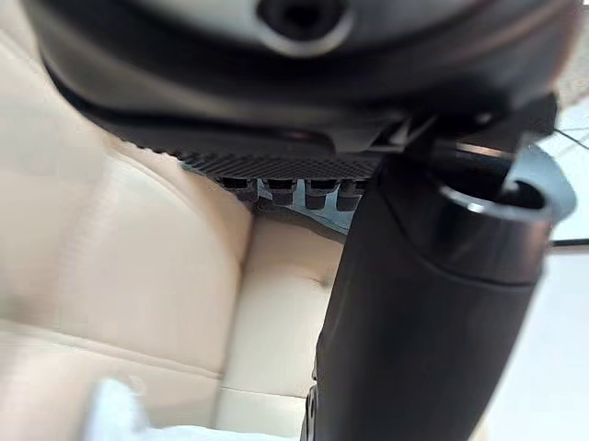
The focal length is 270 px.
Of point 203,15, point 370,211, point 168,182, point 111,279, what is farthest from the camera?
point 168,182

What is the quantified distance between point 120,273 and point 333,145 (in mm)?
373

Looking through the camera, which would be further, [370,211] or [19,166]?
[19,166]

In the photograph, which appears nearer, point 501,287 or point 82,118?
point 501,287

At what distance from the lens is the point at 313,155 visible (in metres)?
0.064

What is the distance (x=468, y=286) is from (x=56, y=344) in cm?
37.0

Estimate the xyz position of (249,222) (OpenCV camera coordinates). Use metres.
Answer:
(-0.133, -0.030, 0.648)

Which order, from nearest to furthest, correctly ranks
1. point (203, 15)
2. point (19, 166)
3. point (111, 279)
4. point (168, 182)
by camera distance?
point (203, 15) → point (19, 166) → point (111, 279) → point (168, 182)

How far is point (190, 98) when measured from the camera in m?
0.048

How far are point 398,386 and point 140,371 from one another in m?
0.413

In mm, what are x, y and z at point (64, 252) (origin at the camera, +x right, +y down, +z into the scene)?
(-248, 17, 281)

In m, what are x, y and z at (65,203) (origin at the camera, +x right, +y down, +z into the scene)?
(-0.247, -0.033, 0.281)

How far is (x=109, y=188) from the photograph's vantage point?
0.329 metres

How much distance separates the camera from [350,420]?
0.227 feet

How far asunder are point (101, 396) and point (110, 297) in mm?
107

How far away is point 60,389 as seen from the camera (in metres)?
0.263

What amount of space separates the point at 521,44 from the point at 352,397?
0.246 feet

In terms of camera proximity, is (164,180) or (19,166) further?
(164,180)

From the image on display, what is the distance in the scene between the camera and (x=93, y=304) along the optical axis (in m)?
0.308

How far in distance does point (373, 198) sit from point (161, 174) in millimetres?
415

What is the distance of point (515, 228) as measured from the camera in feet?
0.146

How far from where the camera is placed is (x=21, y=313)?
24.4 cm

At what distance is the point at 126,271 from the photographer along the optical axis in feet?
1.145
